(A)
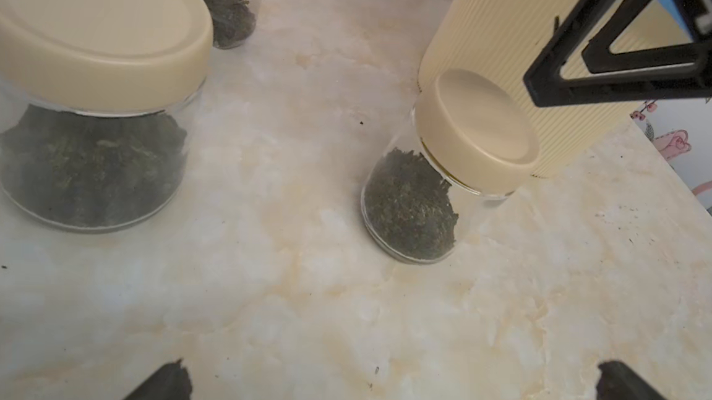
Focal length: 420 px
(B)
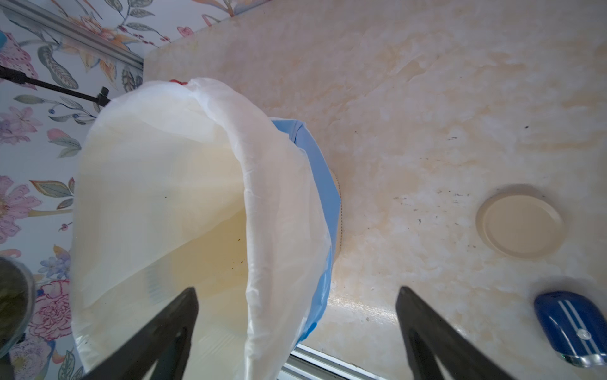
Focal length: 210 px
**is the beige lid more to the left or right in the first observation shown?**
left

